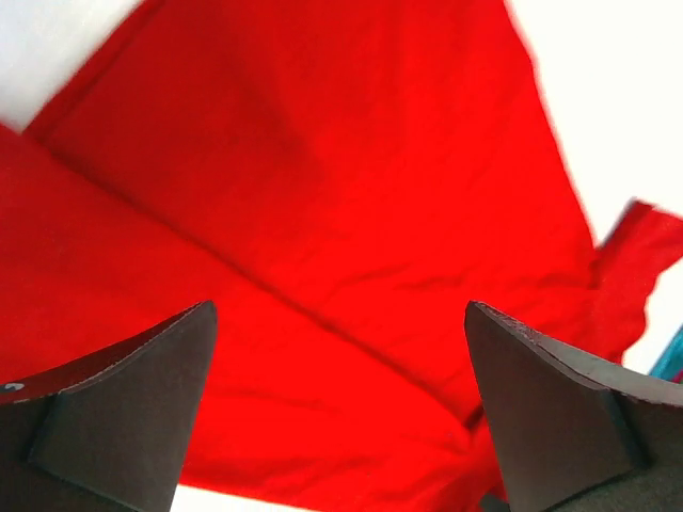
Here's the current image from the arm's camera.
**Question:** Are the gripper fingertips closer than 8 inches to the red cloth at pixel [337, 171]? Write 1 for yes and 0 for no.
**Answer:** 1

